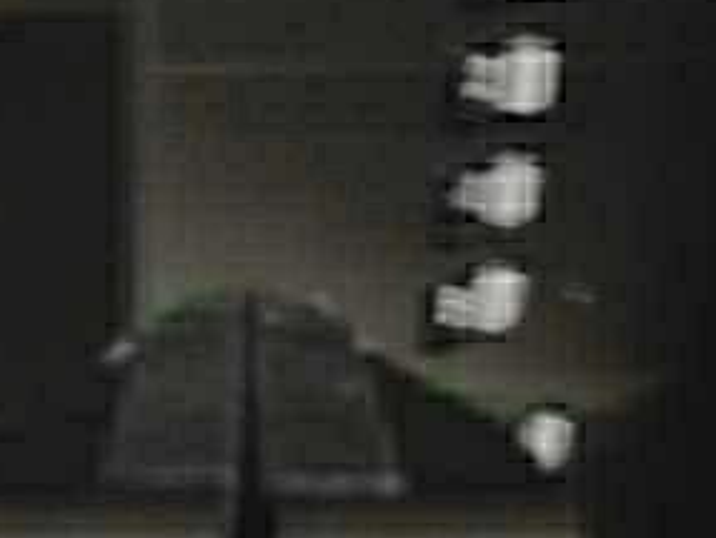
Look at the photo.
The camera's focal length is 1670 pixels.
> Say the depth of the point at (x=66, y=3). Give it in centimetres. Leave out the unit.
34.4
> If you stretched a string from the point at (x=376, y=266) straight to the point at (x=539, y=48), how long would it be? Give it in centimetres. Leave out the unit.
7.4
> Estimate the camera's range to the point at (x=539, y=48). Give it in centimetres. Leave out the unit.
44.4
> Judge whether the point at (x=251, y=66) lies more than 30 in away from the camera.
No.
